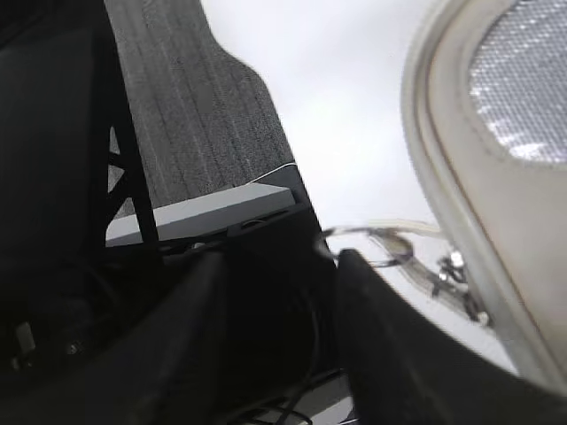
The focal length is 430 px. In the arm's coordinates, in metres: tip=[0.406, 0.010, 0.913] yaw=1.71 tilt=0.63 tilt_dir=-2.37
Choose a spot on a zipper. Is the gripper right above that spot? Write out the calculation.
Zipper: at (443, 270)
Spot straight below the gripper: (375, 253)
Offset right in the picture ~ 0.037 m
Offset up in the picture ~ -0.008 m
Picture right, in the arm's axes = (cos(yaw), sin(yaw)) = (cos(1.71), sin(1.71)) = (-0.139, 0.990)
Picture up, in the arm's axes = (-sin(yaw), cos(yaw)) = (-0.990, -0.139)
Move = offset right * picture right + offset up * picture up = 0.037 * (-0.139, 0.990) + (-0.008) * (-0.990, -0.139) = (0.003, 0.038) m
New position = tip + move = (0.406, 0.010) + (0.003, 0.038) = (0.409, 0.048) m
Distance to move = sqrt(0.003**2 + 0.038**2) = 0.038 m
Lined up (within 0.02 m)? 0.038 >= 0.02, so no
